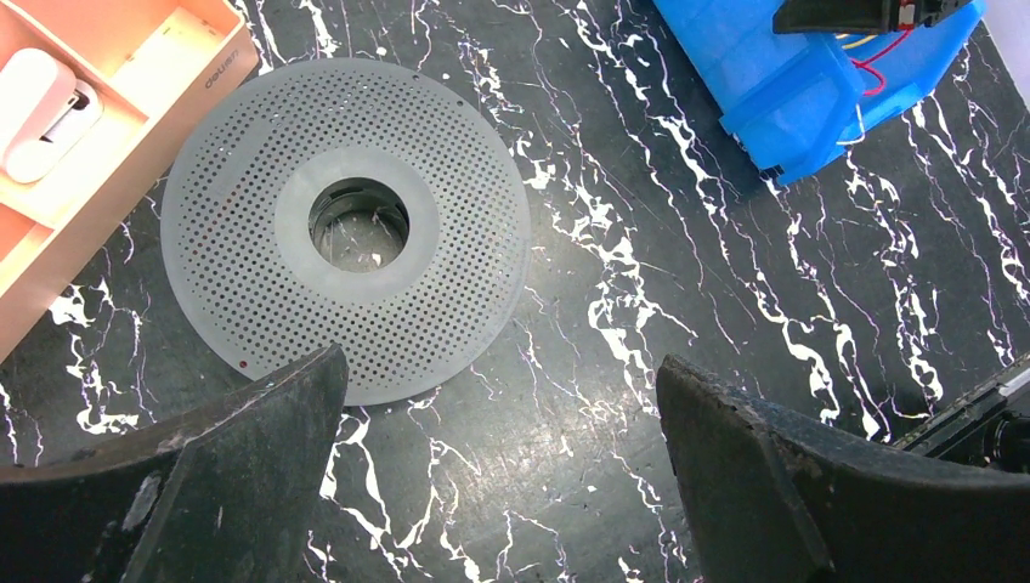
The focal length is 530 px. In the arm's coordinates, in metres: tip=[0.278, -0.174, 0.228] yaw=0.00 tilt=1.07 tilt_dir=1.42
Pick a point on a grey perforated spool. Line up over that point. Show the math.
Grey perforated spool: pixel (334, 120)
Where the gripper would land: (433, 372)
Offset right in the image ≈ -0.060 m
Offset up in the image ≈ 0.141 m
Image right, in the arm's axes = (cos(yaw), sin(yaw)) = (cos(0.00), sin(0.00)) = (1.000, 0.000)
Image up, in the arm's axes = (-sin(yaw), cos(yaw)) = (0.000, 1.000)
Move = offset right × image right + offset up × image up = -0.060 × (1.000, 0.000) + 0.141 × (0.000, 1.000) = (-0.060, 0.141) m
New position = tip + move = (0.278, -0.174) + (-0.060, 0.141) = (0.218, -0.033) m
Length of the move = √((-0.060)² + 0.141²) = 0.153 m
Lined up already (within 0.02 m)? 0.153 ≥ 0.02, so no
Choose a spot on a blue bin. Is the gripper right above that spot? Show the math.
Blue bin: pixel (785, 81)
Where the gripper would land: (433, 372)
Offset right in the image ≈ 0.240 m
Offset up in the image ≈ 0.203 m
Image right, in the arm's axes = (cos(yaw), sin(yaw)) = (cos(0.00), sin(0.00)) = (1.000, 0.000)
Image up, in the arm's axes = (-sin(yaw), cos(yaw)) = (0.000, 1.000)
Move = offset right × image right + offset up × image up = 0.240 × (1.000, 0.000) + 0.203 × (0.000, 1.000) = (0.240, 0.203) m
New position = tip + move = (0.278, -0.174) + (0.240, 0.203) = (0.518, 0.029) m
Length of the move = √(0.240² + 0.203²) = 0.314 m
Lined up (within 0.02 m)? 0.314 ≥ 0.02, so no
